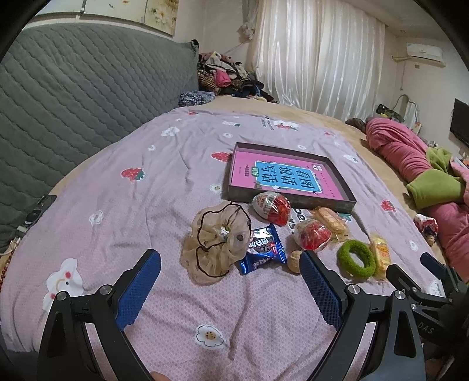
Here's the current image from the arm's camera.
the beige scrunchie located at (218, 245) length: 12.0 cm
farther from camera (the beige scrunchie located at (218, 245) vs the dark tray located at (340, 180)): the dark tray
the blue cookie pack located at (264, 249) camera distance: 25.4 cm
